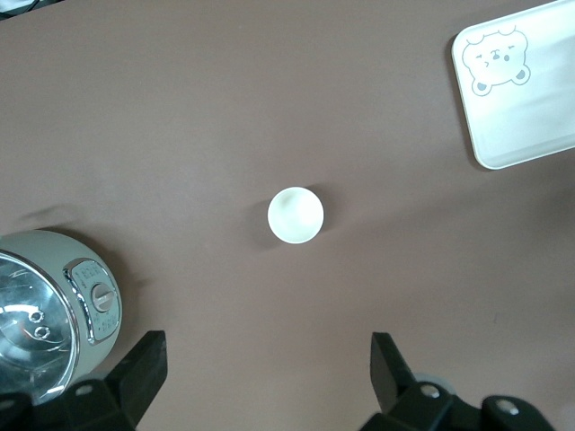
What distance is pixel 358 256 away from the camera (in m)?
0.570

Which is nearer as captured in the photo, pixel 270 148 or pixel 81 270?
pixel 81 270

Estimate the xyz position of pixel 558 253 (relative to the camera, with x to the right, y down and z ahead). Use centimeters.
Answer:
(44.4, 5.7, 57.2)

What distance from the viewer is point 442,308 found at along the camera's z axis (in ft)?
1.902

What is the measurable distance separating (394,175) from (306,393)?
39.6 centimetres

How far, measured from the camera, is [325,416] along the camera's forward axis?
59.9cm

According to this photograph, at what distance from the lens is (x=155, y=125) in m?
0.545

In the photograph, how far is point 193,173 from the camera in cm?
55.3

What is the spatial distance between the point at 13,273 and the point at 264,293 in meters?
0.360

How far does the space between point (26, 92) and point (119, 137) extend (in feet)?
0.513

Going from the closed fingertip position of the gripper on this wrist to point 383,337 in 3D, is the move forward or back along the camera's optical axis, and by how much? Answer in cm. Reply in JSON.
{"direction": "back", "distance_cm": 2.2}

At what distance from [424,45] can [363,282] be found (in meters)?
0.386

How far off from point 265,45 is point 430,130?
0.291m

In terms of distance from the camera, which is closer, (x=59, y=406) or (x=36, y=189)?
(x=59, y=406)

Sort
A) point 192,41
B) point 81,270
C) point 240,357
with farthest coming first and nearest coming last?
point 240,357, point 192,41, point 81,270

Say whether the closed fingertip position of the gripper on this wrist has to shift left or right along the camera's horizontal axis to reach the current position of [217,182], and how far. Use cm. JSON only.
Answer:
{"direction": "left", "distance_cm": 10.5}

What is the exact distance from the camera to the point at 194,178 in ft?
1.818

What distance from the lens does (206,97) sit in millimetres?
541

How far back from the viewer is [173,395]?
23.36 inches

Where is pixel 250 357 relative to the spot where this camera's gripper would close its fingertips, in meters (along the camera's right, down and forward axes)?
(-0.057, 0.172, 0.422)

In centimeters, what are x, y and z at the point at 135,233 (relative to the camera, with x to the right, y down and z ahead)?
(-25.2, 2.2, 56.3)

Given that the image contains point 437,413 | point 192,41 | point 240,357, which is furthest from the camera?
point 240,357

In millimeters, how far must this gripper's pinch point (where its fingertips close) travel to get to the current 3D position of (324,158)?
425

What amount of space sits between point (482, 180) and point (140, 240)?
562mm

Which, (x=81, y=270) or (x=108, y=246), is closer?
(x=81, y=270)

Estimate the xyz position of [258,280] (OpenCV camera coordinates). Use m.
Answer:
(-0.053, 0.101, 0.573)

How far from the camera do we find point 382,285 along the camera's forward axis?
0.575 meters
